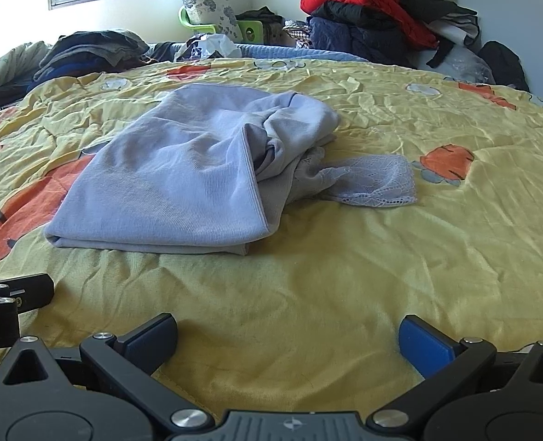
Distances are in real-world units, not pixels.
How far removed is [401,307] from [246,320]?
73 millimetres

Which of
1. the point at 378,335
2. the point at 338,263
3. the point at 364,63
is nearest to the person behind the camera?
the point at 378,335

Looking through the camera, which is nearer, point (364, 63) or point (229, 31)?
point (364, 63)

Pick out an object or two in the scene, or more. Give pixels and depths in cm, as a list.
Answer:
- garment (185, 178): 20.6 cm
- cushion (208, 13): 194.1 cm

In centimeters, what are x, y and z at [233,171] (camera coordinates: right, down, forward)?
(-2.3, -2.9, 19.9)

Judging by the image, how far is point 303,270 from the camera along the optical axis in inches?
6.83

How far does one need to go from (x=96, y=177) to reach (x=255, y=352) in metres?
0.16

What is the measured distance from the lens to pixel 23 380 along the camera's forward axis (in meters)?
0.07

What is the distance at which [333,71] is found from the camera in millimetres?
617

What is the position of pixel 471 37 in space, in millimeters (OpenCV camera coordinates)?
(1054, -1005, 1421)

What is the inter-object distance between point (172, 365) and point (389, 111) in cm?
39.3

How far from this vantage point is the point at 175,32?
2.17 meters

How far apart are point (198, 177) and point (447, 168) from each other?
214 millimetres

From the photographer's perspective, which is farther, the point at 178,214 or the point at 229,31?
the point at 229,31

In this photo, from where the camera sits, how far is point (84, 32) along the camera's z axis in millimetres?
690

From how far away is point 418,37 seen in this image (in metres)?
1.38

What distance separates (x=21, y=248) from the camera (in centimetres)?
19.7

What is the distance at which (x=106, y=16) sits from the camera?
5.884ft
